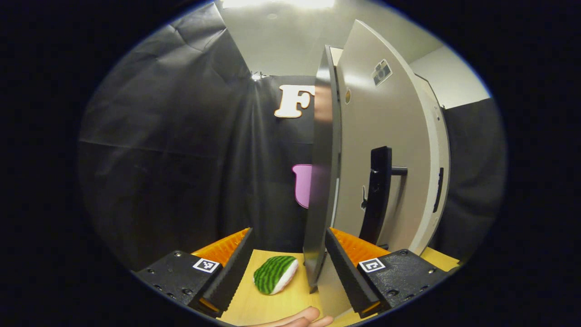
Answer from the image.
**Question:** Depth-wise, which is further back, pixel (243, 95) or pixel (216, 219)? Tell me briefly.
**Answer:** Looks like pixel (243, 95).

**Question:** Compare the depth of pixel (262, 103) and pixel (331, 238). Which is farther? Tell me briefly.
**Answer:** I'd go with pixel (262, 103).

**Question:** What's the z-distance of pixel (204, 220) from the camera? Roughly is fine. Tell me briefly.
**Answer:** Roughly 49 cm.

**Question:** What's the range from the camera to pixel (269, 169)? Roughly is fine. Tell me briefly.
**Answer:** Close to 84 cm.

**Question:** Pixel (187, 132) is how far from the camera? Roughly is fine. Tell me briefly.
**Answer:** It's roughly 40 cm from the lens.

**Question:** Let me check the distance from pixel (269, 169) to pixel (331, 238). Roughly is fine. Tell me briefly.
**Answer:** Somewhere around 74 cm.

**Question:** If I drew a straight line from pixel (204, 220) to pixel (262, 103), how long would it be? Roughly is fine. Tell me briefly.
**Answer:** Approximately 90 cm.

